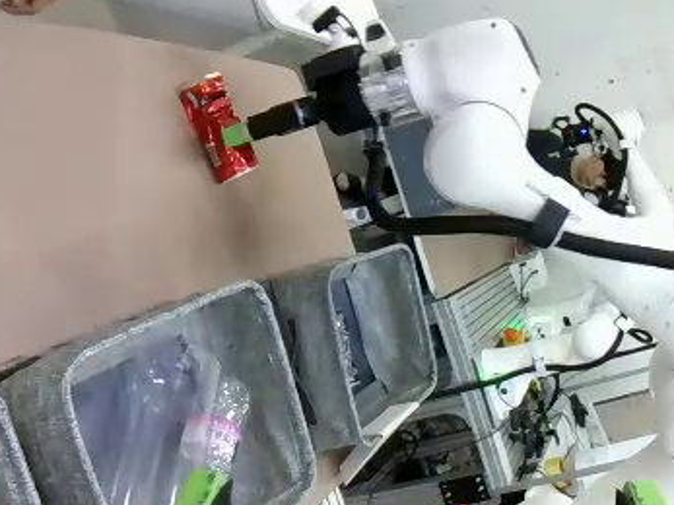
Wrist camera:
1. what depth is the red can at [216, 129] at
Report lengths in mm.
Its depth is about 822 mm.
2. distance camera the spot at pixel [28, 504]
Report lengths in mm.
I'd say 384 mm.
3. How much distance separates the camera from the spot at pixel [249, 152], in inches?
Maybe 33.3 in.
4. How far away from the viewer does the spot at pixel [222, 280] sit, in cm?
It's roughly 80.1 cm from the lens.
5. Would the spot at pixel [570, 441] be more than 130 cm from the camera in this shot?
Yep.
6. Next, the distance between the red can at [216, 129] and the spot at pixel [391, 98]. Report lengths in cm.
Estimated: 21.4 cm.
